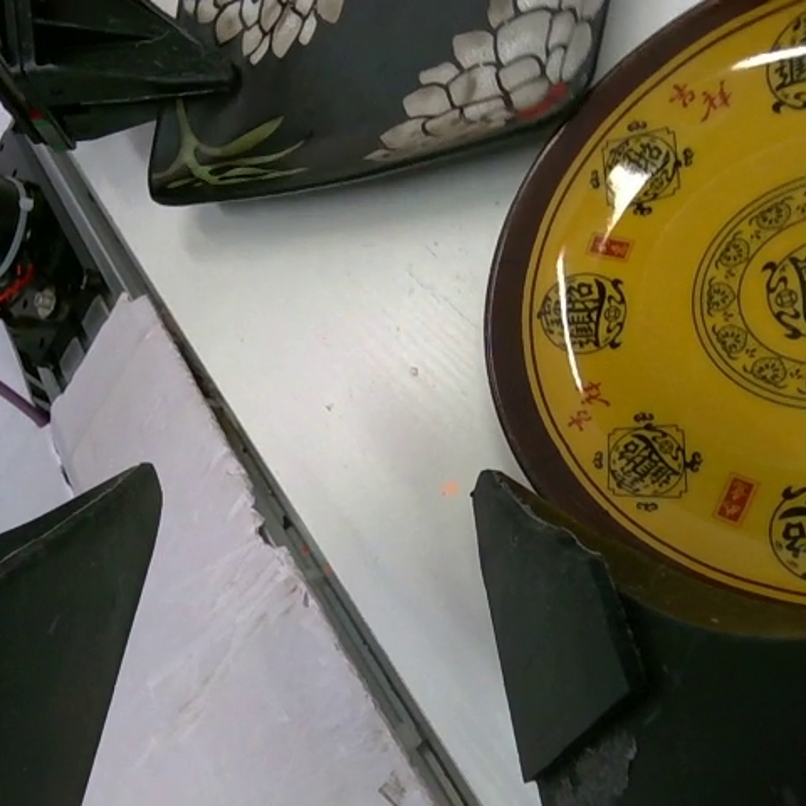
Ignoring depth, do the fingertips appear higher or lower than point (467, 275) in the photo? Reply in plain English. In the photo, the fingertips appear lower than point (467, 275).
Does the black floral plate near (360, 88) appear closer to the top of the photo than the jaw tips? Yes.
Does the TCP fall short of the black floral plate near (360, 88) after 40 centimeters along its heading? no
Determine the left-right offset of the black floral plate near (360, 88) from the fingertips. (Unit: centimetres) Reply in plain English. From here, 1.1 centimeters to the right.
